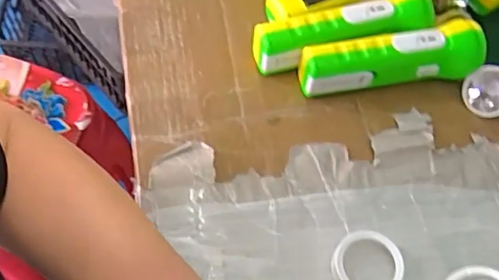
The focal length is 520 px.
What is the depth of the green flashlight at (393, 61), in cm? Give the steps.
Edges: (300, 84), (487, 43)
Real span ≈ 16.8 cm
Span in pixels = sqrt((487 - 300)^2 + (84 - 43)^2) = 191 px
Distance = focal length * real span / span in pixels = 520 * 16.8 / 191 = 45.7 cm
